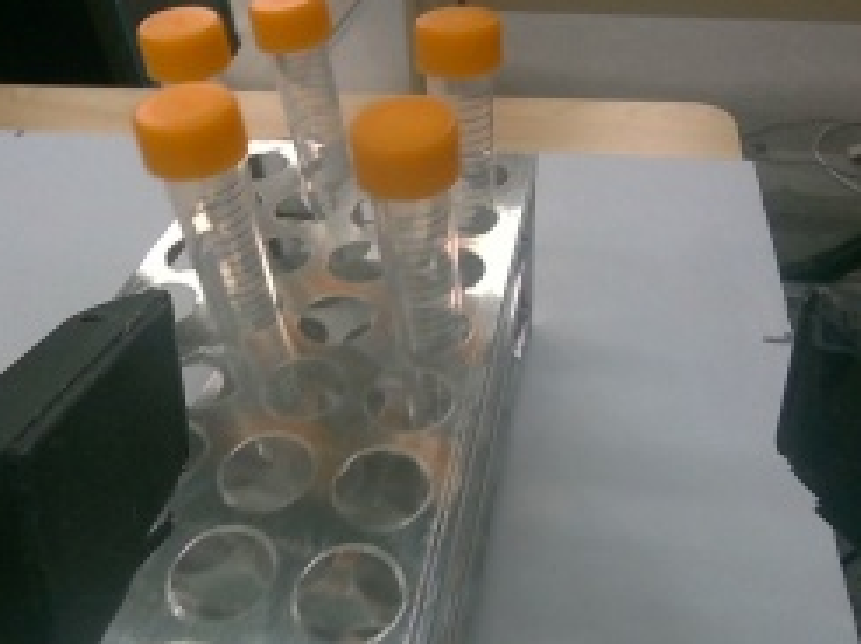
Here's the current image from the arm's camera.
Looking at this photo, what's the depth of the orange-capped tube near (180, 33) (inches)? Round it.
About 7 inches.
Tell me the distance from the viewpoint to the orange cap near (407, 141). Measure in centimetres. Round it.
About 14 centimetres.
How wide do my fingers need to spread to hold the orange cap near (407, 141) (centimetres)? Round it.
About 2 centimetres.
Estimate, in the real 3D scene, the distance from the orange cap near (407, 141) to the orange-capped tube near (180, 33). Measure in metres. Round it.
About 0.08 metres.
